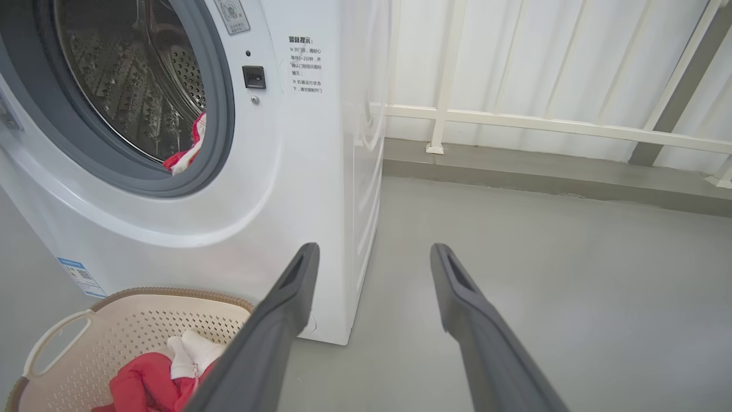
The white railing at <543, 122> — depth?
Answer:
Approximately 1065 millimeters
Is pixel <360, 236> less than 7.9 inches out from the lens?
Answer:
No
